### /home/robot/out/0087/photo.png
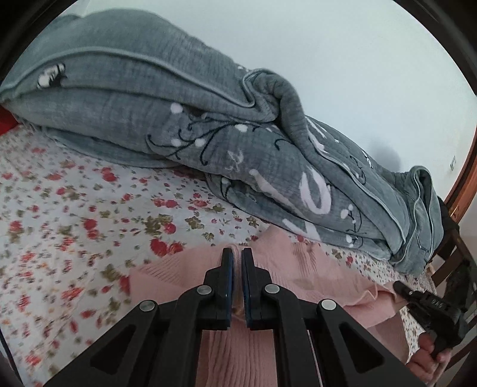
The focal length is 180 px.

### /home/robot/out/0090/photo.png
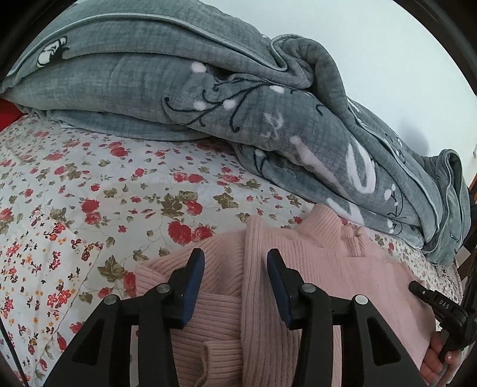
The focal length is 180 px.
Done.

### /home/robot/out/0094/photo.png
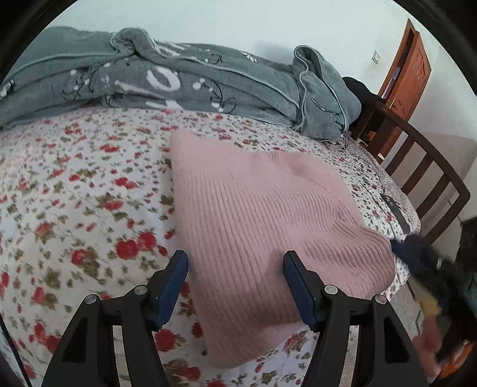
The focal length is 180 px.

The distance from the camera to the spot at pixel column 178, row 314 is 127 mm.
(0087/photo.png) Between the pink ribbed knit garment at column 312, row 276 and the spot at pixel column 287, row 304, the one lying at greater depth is the pink ribbed knit garment at column 312, row 276.
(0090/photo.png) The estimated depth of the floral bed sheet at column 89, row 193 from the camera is 138 mm.
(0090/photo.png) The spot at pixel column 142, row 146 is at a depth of 218 mm.
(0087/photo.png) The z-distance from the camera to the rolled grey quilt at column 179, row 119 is 231 mm.
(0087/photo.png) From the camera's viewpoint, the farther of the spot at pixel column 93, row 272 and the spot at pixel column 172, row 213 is the spot at pixel column 172, row 213.
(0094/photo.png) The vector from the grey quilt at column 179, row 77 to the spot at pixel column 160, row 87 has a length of 54 mm.
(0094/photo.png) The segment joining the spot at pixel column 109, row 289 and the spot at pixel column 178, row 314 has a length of 62 mm.
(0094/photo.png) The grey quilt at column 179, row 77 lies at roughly 370 mm from the camera.
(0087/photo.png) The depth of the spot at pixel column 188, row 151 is 251 mm.
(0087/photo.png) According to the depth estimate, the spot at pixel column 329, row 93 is 480 mm from the camera.
